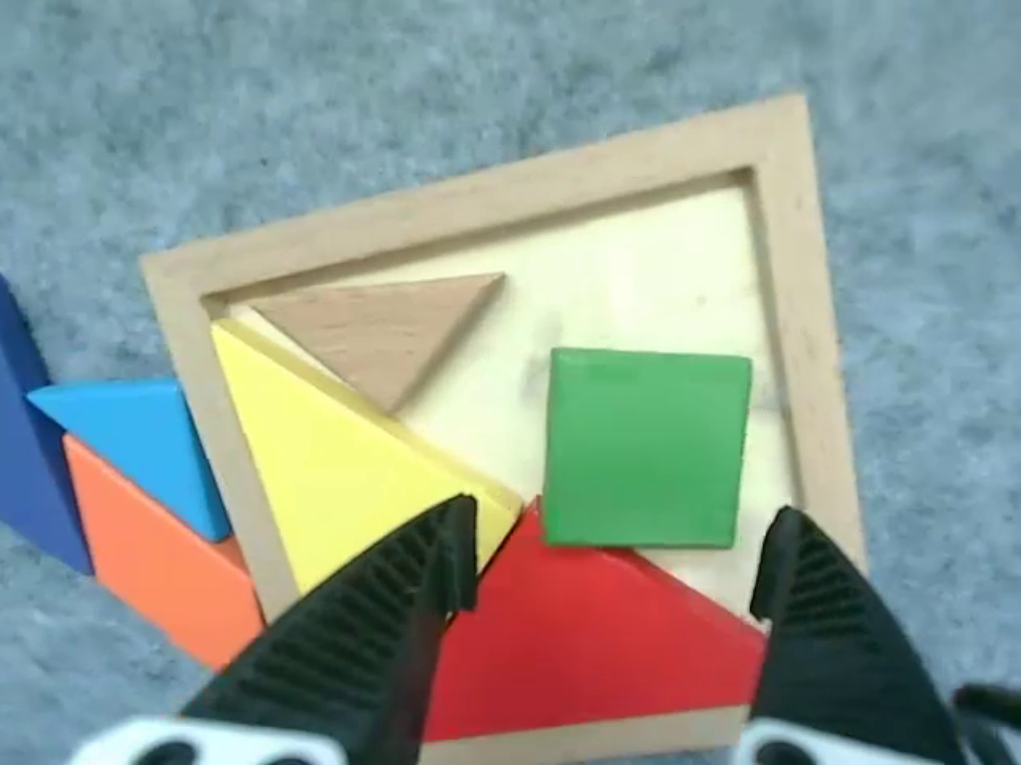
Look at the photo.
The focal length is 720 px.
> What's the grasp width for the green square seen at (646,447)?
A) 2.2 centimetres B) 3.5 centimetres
B)
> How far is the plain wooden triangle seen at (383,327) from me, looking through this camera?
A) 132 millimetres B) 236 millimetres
A)
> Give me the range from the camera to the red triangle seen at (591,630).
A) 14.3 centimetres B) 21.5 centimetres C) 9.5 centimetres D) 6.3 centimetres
A)
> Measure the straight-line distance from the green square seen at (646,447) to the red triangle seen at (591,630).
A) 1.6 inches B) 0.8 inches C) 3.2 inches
A)
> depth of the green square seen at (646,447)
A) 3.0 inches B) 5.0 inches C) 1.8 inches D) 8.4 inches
B)
